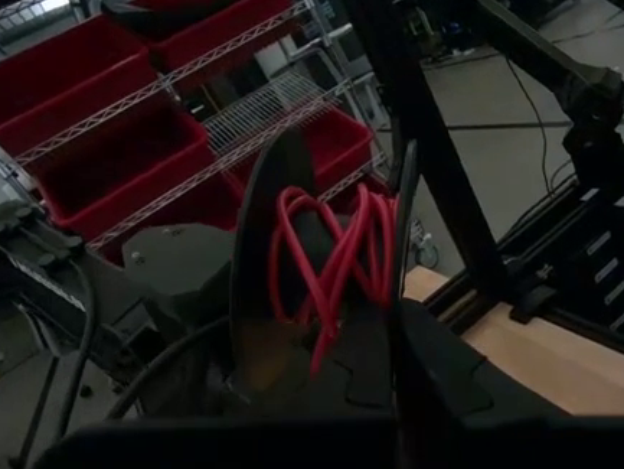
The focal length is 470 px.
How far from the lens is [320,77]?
7.391 feet

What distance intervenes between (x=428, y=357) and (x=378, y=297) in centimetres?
3.3

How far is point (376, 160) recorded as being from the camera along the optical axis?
1.913 metres

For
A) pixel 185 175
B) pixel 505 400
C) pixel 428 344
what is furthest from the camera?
pixel 185 175

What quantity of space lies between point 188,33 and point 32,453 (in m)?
2.396

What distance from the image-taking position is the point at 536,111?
2910mm

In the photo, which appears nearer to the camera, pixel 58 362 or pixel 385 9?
pixel 385 9

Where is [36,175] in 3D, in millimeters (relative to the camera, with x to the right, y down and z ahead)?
(-865, -187, 1563)

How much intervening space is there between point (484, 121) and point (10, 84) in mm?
2872

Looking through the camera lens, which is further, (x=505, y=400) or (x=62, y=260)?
(x=62, y=260)

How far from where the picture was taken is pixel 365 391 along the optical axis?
63 mm

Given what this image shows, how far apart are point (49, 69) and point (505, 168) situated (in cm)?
225.5

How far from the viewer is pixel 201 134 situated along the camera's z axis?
1.642 metres

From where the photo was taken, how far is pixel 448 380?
67mm

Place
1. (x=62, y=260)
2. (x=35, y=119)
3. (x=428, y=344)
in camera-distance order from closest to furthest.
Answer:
(x=428, y=344)
(x=62, y=260)
(x=35, y=119)

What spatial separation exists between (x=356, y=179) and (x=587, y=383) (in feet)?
5.042

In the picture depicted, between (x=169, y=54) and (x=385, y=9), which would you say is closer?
(x=385, y=9)

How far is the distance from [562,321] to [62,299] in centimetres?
47.5

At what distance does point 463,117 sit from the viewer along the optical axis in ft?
12.070

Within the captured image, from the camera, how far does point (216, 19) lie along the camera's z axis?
1.576 metres

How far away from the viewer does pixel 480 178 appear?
2.723 metres

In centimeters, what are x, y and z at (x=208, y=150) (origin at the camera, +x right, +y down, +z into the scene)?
(-35.6, -29.1, 167.0)

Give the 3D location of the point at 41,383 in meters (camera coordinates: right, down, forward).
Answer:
(-1.939, 1.071, 3.529)
